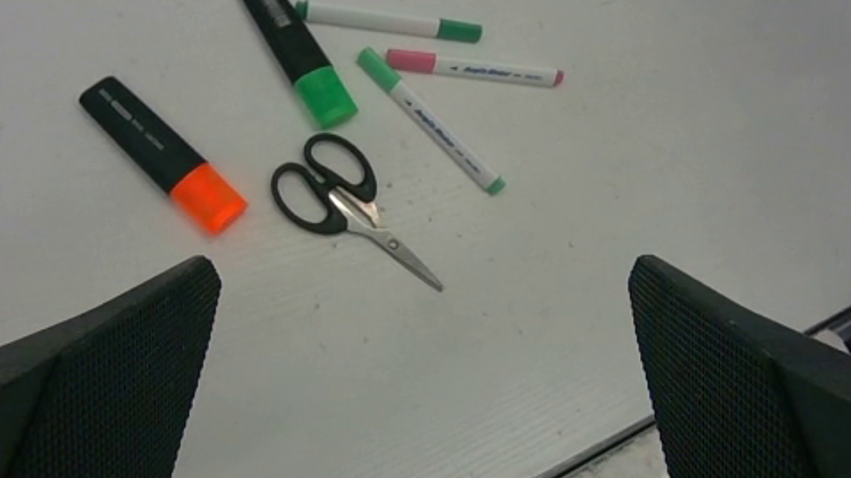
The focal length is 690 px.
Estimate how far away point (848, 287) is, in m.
0.498
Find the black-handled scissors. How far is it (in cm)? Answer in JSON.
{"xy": [349, 200], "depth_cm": 40.0}
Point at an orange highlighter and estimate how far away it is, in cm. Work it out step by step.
Location: (165, 156)
Opposite edges: (94, 85), (231, 223)
Span in the image = √((231 − 94)² + (223 − 85)²) = 194 px
Physical span ≈ 10.5 cm
Distance from the camera = focal length × physical span / span in the image = 690 × 10.5 / 194 = 37.3 cm
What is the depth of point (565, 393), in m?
0.405
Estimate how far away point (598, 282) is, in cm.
43.6
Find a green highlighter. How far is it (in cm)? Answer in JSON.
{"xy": [294, 46], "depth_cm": 40.8}
